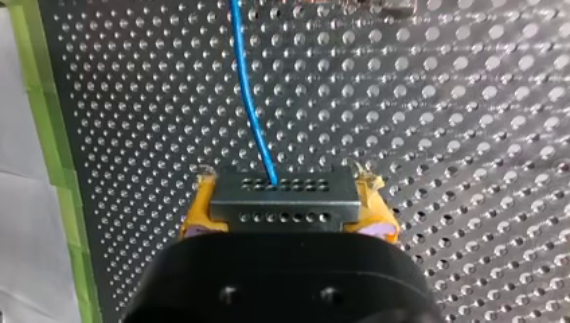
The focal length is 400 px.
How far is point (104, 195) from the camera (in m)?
0.481
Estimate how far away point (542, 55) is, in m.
0.258
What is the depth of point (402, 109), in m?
0.305
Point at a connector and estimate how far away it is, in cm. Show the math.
Pixel: (282, 205)
Edge pixels: (210, 199), (359, 199)
Apparent size = 359 - 210 = 149 px
Real size ≈ 4.6 cm
Distance = focal length · real size / apparent size = 400 · 4.6 / 149 = 12.3 cm
